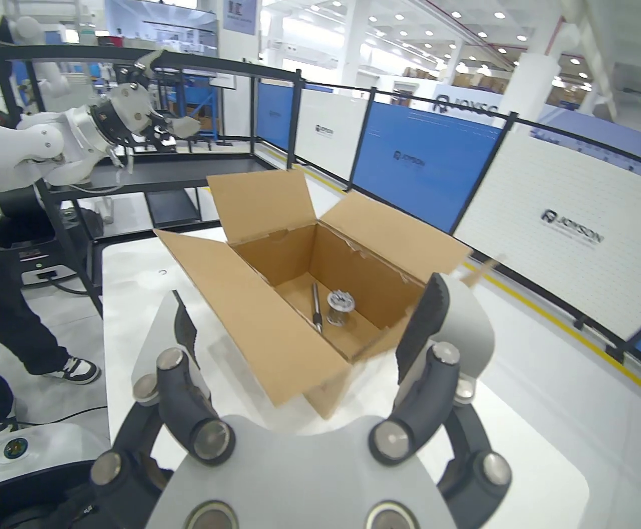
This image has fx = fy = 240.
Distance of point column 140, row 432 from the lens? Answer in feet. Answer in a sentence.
It's 0.2 ft away.

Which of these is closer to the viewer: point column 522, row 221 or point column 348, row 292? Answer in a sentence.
Point column 348, row 292 sits closer.

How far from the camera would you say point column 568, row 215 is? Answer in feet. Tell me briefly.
Approximately 5.0 ft.

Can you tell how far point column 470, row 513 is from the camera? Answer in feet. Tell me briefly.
Somewhere near 0.2 ft.

